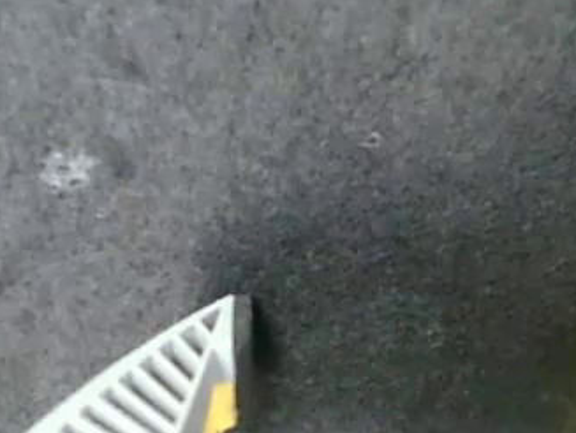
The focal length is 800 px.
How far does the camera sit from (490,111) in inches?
4.36

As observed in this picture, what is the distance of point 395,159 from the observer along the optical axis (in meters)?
0.112

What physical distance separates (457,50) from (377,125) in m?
0.015

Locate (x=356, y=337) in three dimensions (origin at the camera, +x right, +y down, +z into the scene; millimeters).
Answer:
(10, 18, 119)

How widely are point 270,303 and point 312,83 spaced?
0.033 meters

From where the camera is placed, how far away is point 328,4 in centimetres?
10.8

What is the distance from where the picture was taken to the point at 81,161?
0.114m

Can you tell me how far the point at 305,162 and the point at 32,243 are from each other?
42mm

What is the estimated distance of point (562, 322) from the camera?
117 millimetres

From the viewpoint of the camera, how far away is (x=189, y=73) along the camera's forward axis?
0.362ft

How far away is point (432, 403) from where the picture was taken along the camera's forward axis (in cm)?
12.1

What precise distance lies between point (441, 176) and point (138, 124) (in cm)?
4.3

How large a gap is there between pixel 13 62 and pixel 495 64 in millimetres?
67

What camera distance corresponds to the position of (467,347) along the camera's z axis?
0.119 m

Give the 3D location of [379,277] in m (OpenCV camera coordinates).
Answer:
(0.013, 0.009, 0.117)

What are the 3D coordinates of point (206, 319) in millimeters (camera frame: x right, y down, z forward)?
(-11, 14, 111)

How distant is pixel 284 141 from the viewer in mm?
112
